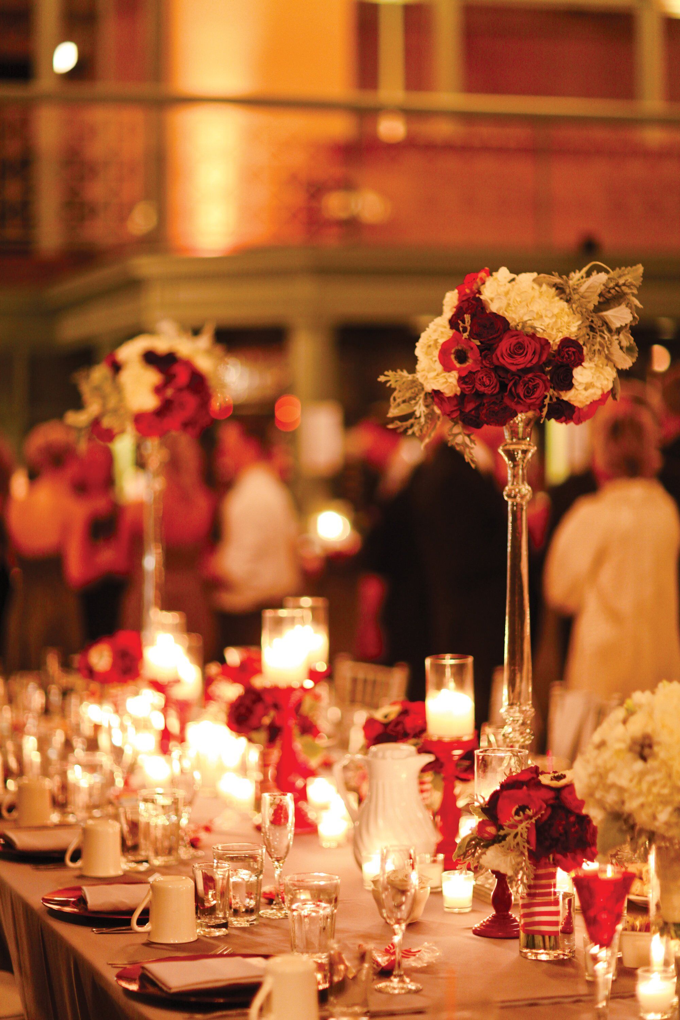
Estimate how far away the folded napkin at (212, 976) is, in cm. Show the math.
Opposite edges: (145, 974), (266, 963)
Real span ~ 16.6 cm
Span in pixels = sqrt((266 - 145)**2 + (974 - 963)**2) = 121 px
Focal length ~ 2400 px
Depth = focal length * real span / span in pixels = 2400 * 16.6 / 121 = 329.3 cm
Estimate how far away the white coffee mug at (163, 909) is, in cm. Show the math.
Opposite edges: (164, 875), (163, 943)
Real span ~ 10.5 cm
Span in pixels = sqrt((164 - 163)**2 + (943 - 875)**2) = 68 px
Depth = focal length * real span / span in pixels = 2400 * 10.5 / 68 = 370.6 cm
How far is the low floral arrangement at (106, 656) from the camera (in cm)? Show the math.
Opposite edges: (79, 656), (142, 656)
Real span ~ 17.7 cm
Span in pixels = 142 - 79 = 63 px
Depth = focal length * real span / span in pixels = 2400 * 17.7 / 63 = 674.3 cm
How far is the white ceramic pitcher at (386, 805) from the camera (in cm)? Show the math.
Opposite edges: (396, 743), (417, 853)
Real span ~ 19.8 cm
Span in pixels = sqrt((417 - 396)**2 + (853 - 743)**2) = 112 px
Depth = focal length * real span / span in pixels = 2400 * 19.8 / 112 = 424.3 cm
